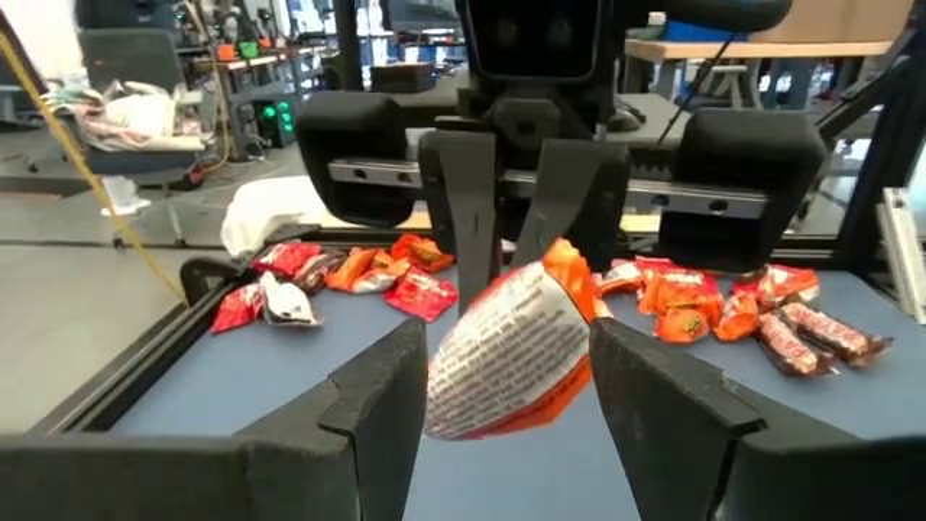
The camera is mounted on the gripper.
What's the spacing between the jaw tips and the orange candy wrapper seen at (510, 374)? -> The orange candy wrapper seen at (510, 374) is 1.1 centimeters away.
